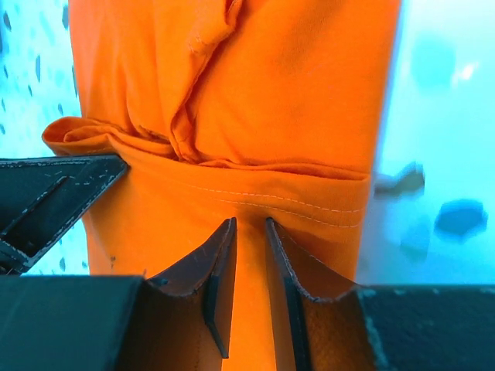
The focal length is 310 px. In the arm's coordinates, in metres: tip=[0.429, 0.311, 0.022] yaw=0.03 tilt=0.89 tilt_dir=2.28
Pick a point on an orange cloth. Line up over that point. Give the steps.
Orange cloth: pixel (240, 107)
Where the gripper would land: (254, 225)
Offset right in the picture ≈ -0.008 m
Offset up in the picture ≈ 0.057 m
Picture right, in the arm's axes = (cos(yaw), sin(yaw)) = (cos(0.03), sin(0.03)) = (1.000, 0.030)
Picture up, in the arm's axes = (-sin(yaw), cos(yaw)) = (-0.030, 1.000)
Move = offset right · picture right + offset up · picture up = -0.008 · (1.000, 0.030) + 0.057 · (-0.030, 1.000) = (-0.010, 0.057) m
New position = tip + move = (0.429, 0.311) + (-0.010, 0.057) = (0.419, 0.368) m
Distance to move = √((-0.010)² + 0.057²) = 0.058 m
Lined up already (within 0.02 m)? 0.058 ≥ 0.02, so no
